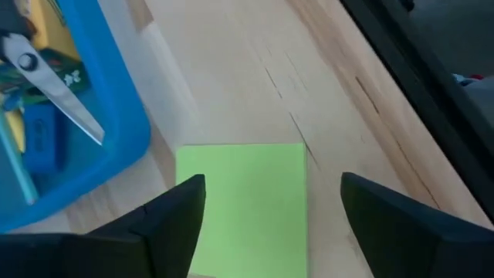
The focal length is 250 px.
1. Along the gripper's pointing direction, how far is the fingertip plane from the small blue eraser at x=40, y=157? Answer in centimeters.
~6.6 cm
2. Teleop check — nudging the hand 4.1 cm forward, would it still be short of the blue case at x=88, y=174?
Nope
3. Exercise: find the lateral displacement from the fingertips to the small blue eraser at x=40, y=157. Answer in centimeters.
16.1 cm left
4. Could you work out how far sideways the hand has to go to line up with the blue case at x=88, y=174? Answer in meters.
0.096 m left
